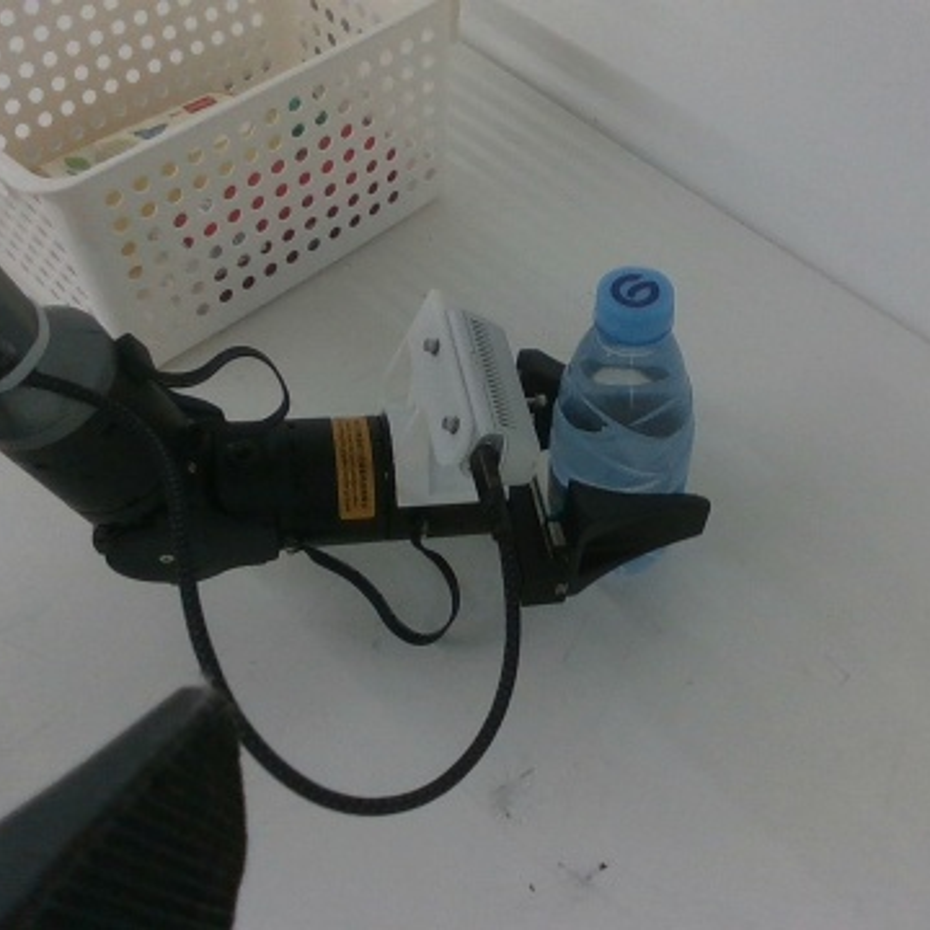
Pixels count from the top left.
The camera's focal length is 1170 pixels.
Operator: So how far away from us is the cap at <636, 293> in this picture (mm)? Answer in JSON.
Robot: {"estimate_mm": 451}
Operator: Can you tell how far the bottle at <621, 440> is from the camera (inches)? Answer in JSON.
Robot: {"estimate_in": 18.8}
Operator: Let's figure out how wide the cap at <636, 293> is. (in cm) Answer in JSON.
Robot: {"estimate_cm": 2.8}
